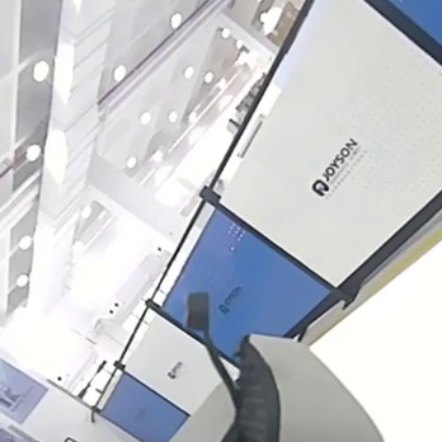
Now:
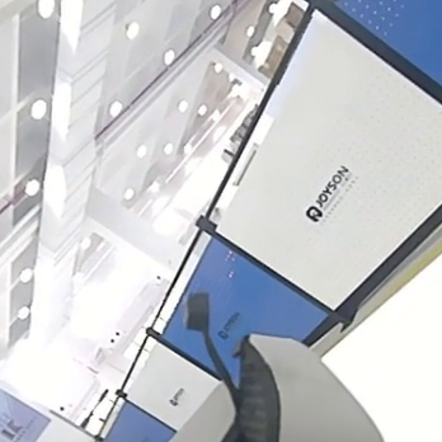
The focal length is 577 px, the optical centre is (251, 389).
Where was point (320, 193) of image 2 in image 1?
[327, 167]
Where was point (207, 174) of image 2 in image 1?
[212, 144]
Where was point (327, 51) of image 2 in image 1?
[338, 18]
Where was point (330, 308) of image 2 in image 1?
[333, 284]
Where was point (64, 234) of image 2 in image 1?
[64, 201]
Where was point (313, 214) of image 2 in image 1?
[319, 187]
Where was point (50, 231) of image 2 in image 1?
[50, 198]
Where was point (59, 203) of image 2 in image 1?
[59, 170]
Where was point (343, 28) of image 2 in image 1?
out of view
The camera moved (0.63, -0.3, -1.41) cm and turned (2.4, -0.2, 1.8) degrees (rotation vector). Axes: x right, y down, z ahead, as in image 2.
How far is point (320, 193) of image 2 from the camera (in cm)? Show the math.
In image 1: (327, 167)
Lens distortion: small
With the camera's turn undone = (327, 167) rotated by (-2.4, 0.2, -1.8) degrees = (321, 192)
Shift in x = 321 - 320 = 1 px, too small to triangulate
Estimated depth ≈ 255.5 cm
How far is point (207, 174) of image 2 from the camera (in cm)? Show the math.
In image 1: (212, 144)
Lens distortion: small
With the camera's turn undone = (212, 144) rotated by (-2.4, 0.2, -1.8) degrees = (207, 173)
Shift in y = 173 - 174 = -1 px, too small to triangulate
Estimated depth ≈ 764.6 cm
